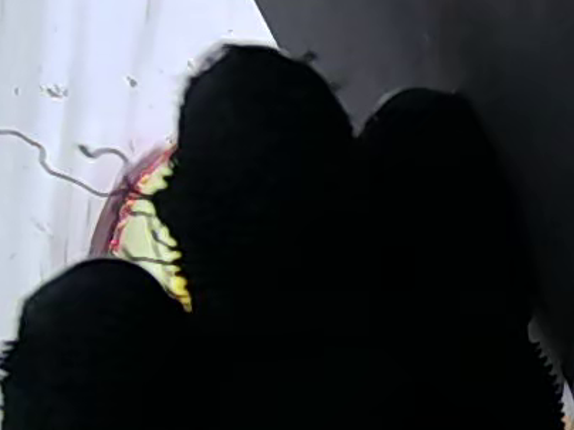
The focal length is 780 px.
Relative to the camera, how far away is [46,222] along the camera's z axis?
0.317 m

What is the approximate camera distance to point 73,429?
8.6cm

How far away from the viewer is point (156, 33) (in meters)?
0.348

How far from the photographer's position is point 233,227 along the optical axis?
0.089 meters

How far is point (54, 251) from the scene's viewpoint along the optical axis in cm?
32.6

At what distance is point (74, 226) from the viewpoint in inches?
13.13

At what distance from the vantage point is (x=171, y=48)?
359mm

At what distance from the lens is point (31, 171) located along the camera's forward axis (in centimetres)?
30.4

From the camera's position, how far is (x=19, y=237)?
1.005 feet
